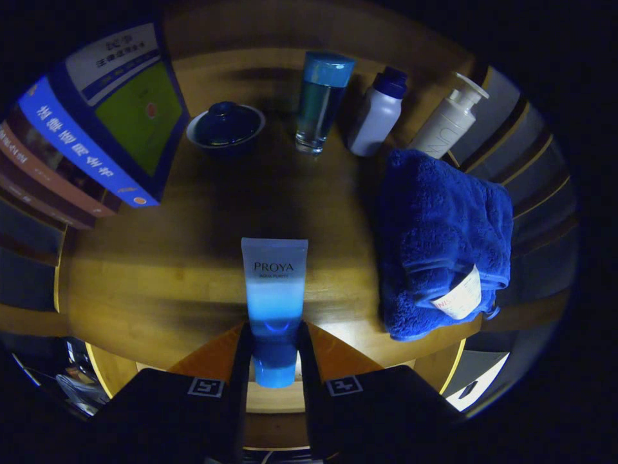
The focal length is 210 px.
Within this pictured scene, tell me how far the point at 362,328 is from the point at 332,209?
0.125 meters

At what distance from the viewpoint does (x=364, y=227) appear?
0.628ft

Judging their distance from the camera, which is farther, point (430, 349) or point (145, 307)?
point (430, 349)

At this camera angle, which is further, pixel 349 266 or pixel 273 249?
pixel 349 266

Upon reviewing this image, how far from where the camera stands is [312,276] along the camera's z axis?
17.1 centimetres

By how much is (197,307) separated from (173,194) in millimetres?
127

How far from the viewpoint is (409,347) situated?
164mm

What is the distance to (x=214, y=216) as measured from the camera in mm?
174

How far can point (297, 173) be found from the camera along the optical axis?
20.0cm

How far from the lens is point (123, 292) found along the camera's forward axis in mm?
135

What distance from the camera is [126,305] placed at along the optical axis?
132mm

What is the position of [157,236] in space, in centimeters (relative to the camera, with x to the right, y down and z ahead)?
(-14.0, 0.3, 16.0)

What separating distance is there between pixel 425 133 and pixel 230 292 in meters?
0.260

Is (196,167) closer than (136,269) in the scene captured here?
No

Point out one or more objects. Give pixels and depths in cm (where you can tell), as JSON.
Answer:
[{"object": "wooden counter", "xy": [169, 276], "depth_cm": 15.0}, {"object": "folded blue towel", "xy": [441, 241]}, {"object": "blue tube", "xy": [273, 293], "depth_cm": 11.5}]

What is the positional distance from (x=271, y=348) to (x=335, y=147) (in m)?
0.225

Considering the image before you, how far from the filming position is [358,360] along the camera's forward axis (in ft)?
0.274

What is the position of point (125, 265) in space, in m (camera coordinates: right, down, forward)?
(-0.176, 0.036, 0.144)
